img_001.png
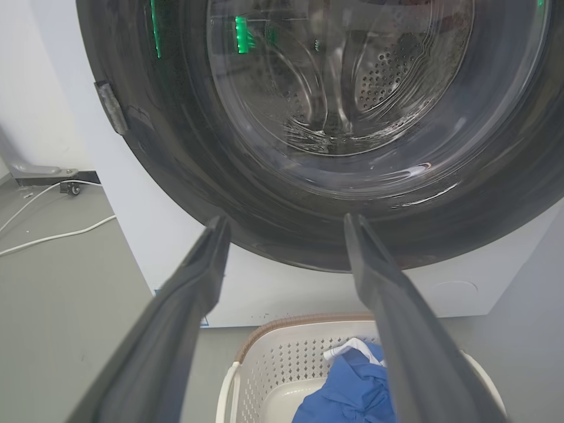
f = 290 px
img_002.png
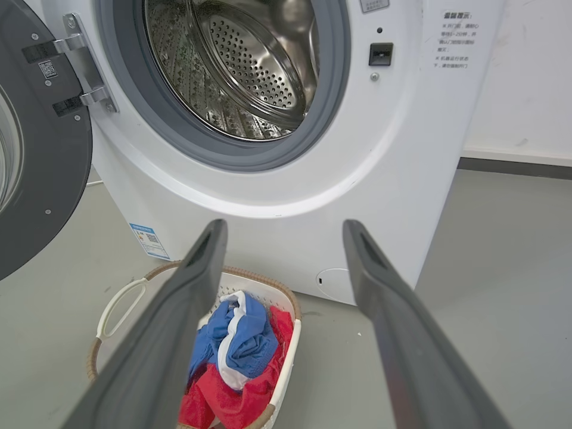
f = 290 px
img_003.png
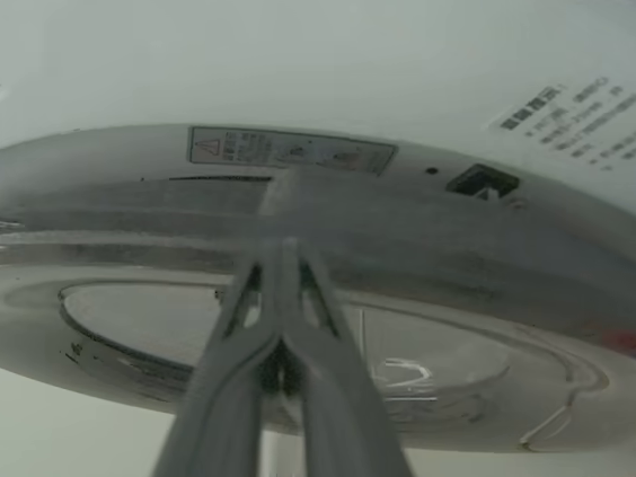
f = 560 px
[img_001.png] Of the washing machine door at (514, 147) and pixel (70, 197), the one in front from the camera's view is the washing machine door at (514, 147).
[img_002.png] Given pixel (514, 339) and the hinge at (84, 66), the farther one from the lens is pixel (514, 339).
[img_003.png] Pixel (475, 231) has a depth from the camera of one hundred eighty-five millimetres.
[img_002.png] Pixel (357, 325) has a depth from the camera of five hundred ninety-four millimetres.
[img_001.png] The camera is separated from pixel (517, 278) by six hundred thirty-four millimetres.
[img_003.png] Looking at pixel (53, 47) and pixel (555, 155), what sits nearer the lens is pixel (53, 47).
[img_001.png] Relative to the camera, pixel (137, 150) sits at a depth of two hundred ninety-two millimetres.
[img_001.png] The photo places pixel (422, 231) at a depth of three hundred forty-five millimetres.
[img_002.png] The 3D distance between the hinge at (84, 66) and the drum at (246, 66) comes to four hundred thirteen millimetres.
